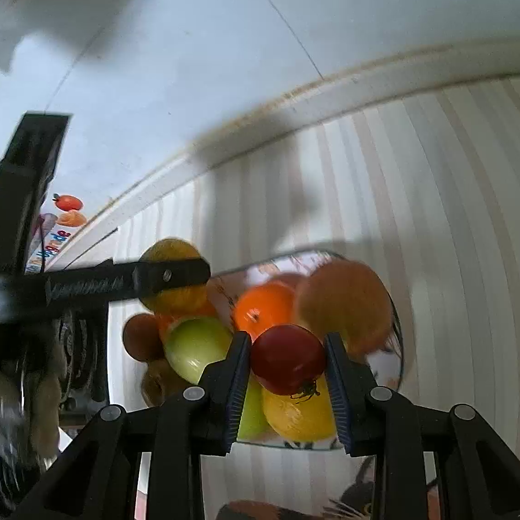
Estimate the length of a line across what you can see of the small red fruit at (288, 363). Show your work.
Real size ~ 3.0 cm
Edges: (288, 324), (288, 395)
Size in the image = 395 - 324 = 71 px
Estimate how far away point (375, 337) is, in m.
0.157
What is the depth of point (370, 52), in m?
0.206
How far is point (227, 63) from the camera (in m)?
0.215
